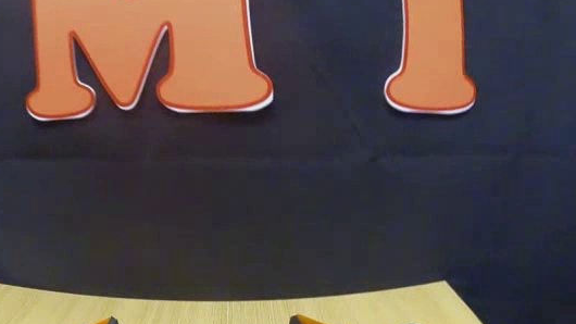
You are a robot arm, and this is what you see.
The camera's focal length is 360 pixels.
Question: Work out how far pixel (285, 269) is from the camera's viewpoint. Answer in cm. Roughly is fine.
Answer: 55 cm

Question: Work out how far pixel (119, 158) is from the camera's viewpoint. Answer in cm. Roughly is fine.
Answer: 44 cm

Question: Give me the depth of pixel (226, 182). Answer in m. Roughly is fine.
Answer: 0.48 m

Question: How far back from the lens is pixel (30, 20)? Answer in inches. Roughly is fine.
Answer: 14 in

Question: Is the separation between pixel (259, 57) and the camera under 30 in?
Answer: yes

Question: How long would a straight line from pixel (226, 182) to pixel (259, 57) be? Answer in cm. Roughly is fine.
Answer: 20 cm

